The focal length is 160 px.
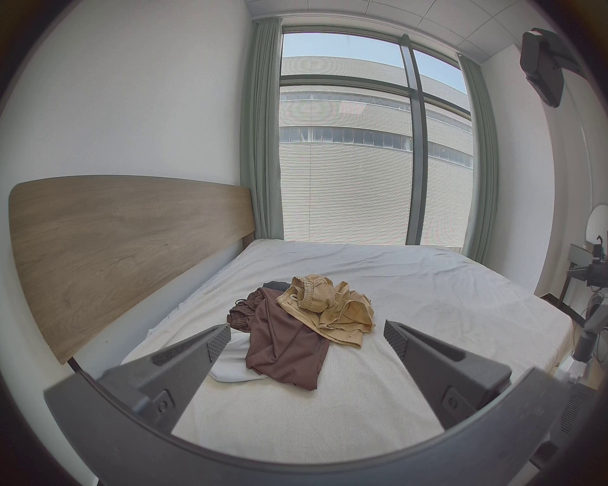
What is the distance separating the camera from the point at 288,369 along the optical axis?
32.0cm

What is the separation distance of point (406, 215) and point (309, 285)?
5.044 ft

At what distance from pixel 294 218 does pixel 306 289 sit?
3.748ft

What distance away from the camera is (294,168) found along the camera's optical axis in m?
1.475

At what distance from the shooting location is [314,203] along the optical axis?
1550 mm

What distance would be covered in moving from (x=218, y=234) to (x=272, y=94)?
50.27 inches

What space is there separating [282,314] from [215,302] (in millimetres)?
290

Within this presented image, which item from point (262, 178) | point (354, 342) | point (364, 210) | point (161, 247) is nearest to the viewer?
point (354, 342)

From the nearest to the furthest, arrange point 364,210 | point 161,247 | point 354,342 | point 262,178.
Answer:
point 354,342
point 161,247
point 262,178
point 364,210

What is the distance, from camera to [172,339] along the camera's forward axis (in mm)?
360

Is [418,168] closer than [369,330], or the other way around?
[369,330]

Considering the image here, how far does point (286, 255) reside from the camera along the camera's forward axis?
1.119m

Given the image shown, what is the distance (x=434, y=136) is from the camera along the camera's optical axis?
48.45 inches

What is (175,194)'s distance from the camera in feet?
1.811

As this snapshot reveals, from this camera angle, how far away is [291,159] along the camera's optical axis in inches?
57.32

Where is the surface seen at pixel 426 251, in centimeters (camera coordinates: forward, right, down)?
(125.8, 109.8, 6.9)

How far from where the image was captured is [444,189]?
1353 millimetres

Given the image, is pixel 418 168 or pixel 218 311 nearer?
pixel 218 311

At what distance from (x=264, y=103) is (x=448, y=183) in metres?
1.972

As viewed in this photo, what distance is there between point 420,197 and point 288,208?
131.7cm

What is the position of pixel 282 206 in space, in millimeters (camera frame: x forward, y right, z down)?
(1563, -202, -358)

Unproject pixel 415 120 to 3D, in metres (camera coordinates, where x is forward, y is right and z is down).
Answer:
(1.238, 1.161, -1.282)

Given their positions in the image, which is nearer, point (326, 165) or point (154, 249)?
point (154, 249)
